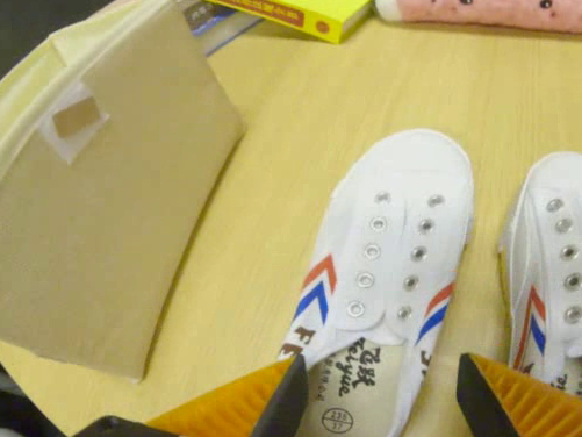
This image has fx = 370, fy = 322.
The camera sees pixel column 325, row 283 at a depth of 7 in.
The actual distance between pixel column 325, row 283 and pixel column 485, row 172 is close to 6 in.
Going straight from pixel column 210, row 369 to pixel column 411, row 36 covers 16 in.
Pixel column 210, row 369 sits 8 in from the camera.
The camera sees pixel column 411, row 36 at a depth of 14 in.
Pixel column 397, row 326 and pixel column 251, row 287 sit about 4 in from each other.
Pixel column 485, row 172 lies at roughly 9 in from the camera.
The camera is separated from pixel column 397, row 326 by 6 in.
